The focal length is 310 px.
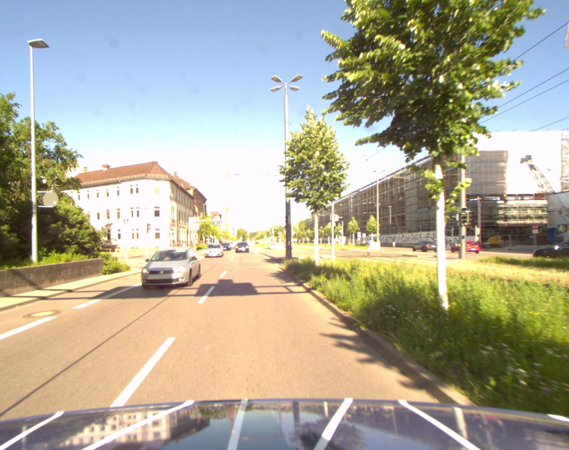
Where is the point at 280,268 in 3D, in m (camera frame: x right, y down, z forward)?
(-0.36, 2.47, 17.43)

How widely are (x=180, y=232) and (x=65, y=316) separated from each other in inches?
2076

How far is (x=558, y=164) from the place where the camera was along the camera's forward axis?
2615 inches

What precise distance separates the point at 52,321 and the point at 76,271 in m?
6.42

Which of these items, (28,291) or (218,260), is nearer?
(28,291)

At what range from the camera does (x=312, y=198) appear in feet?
49.3

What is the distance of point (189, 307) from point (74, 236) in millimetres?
9563

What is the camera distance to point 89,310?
24.4 feet

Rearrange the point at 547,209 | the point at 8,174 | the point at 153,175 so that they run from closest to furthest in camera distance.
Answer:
the point at 8,174
the point at 153,175
the point at 547,209

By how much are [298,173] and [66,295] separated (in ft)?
36.4

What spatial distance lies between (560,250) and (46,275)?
1457 cm

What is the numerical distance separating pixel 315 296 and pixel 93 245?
39.6 ft

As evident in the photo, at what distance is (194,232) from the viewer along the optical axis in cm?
6242

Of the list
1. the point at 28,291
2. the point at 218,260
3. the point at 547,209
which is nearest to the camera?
the point at 28,291

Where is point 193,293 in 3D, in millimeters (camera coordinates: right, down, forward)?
(-3127, 2297, 9942)

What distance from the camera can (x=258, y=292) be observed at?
32.6 ft

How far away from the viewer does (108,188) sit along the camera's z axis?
166 feet

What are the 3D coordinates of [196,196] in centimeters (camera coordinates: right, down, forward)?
(-2298, -724, 7642)

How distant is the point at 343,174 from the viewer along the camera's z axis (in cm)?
1484

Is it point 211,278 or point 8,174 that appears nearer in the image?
point 8,174

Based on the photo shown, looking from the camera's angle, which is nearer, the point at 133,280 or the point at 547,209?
the point at 133,280

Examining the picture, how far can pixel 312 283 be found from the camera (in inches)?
370

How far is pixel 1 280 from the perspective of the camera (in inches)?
311
